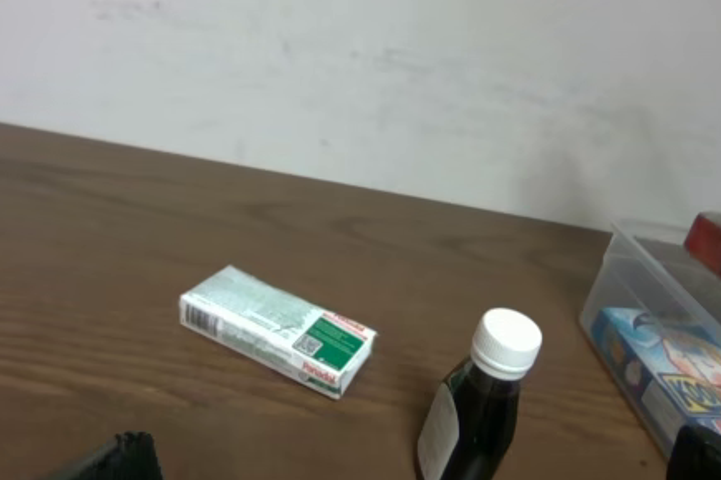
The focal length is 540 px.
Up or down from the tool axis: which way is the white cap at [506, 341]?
down
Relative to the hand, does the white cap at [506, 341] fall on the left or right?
right
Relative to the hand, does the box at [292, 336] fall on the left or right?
left
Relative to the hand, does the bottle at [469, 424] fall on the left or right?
right
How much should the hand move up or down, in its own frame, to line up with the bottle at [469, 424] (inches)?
down 4.4 in
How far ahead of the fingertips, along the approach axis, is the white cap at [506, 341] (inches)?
about 5.2 in
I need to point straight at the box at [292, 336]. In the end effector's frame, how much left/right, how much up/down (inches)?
left 2.6 in, down 4.5 in
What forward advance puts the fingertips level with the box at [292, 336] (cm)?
about 21.0 cm
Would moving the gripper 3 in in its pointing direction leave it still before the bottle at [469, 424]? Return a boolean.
true
